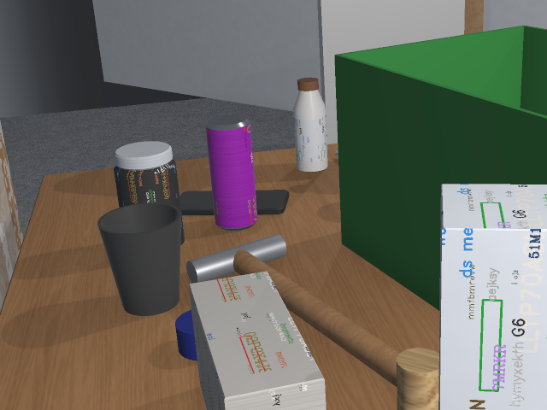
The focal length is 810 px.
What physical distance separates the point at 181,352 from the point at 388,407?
19.9 centimetres

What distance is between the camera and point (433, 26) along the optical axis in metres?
2.795

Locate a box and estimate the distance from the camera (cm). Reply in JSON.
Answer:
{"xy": [251, 348], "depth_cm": 55.3}

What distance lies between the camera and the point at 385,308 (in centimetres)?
78.8

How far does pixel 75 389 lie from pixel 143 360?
0.215 ft

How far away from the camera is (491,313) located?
47.7cm

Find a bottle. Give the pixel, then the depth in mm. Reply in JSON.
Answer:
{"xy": [310, 126], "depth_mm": 1155}

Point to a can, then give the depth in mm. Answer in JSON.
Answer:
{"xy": [232, 172], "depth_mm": 962}

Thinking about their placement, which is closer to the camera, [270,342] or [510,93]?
[270,342]

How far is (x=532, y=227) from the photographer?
0.455 m

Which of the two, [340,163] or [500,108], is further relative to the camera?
[340,163]

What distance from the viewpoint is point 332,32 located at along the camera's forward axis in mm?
2747

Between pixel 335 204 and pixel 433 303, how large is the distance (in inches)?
11.70

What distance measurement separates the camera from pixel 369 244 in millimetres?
876

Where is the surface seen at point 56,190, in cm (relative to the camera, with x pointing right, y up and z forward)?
(-31.0, 2.0, 117.4)

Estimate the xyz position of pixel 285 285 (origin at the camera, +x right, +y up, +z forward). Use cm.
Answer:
(1.1, -7.9, 79.4)

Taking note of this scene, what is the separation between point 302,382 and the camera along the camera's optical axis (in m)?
0.510

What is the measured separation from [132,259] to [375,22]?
214.9 centimetres

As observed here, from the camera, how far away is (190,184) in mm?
1161

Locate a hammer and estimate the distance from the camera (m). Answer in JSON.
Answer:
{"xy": [298, 301], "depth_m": 0.768}
